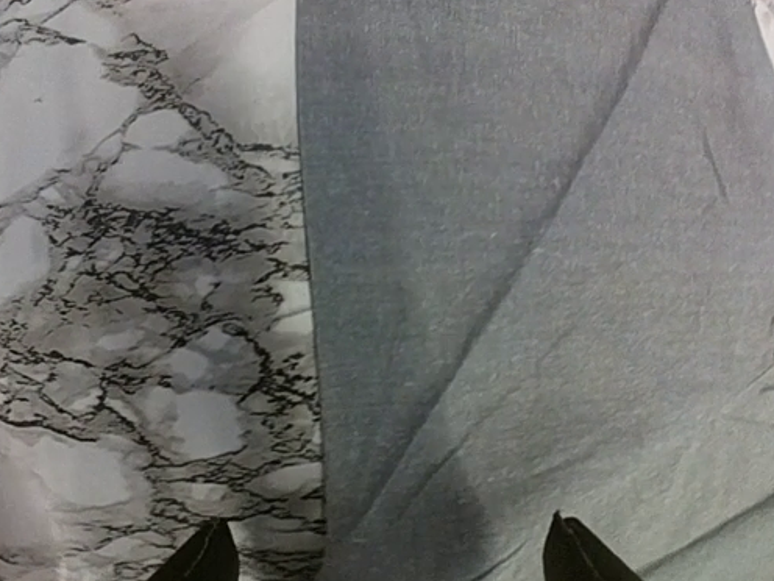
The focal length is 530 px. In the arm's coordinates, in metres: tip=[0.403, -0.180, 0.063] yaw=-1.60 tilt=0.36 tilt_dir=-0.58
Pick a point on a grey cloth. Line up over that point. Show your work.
Grey cloth: at (543, 135)
Where the gripper would land: (354, 441)
Gap right in the picture ≈ 0.057 m
Gap up in the picture ≈ 0.087 m
Picture right, in the arm's axes = (cos(yaw), sin(yaw)) = (cos(-1.60), sin(-1.60)) = (-0.029, -1.000)
Picture up, in the arm's axes = (-sin(yaw), cos(yaw)) = (1.000, -0.029)
Move = gap right * picture right + gap up * picture up = 0.057 * (-0.029, -1.000) + 0.087 * (1.000, -0.029) = (0.085, -0.060) m
New position = tip + move = (0.403, -0.180) + (0.085, -0.060) = (0.488, -0.240) m
Distance to move = sqrt(0.085^2 + (-0.060)^2) = 0.104 m
Lined up already (within 0.02 m)? 0.104 >= 0.02, so no
